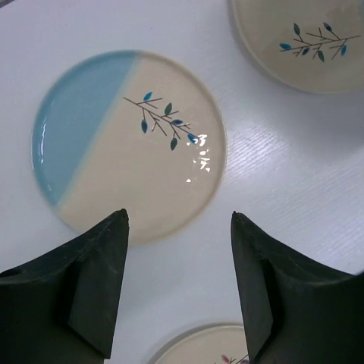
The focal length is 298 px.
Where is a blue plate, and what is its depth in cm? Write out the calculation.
Position in the image: (127, 145)
Edges: (35, 124), (223, 167)
Span in pixels = √((223 − 35)² + (167 − 124)²) = 193 px
Real span ≈ 20.5 cm
Depth = focal length × real span ÷ span in pixels = 298 × 20.5 ÷ 193 = 31.7 cm
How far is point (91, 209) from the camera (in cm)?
31.8
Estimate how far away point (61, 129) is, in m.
0.315
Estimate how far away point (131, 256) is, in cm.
32.4
